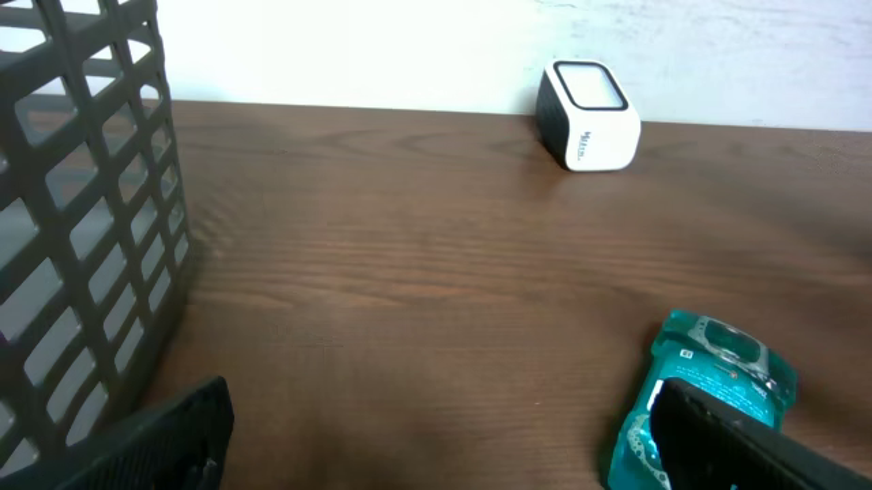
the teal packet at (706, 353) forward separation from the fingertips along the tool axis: 12.9 cm
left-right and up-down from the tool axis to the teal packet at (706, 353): right by 15.4 cm, down by 9.4 cm
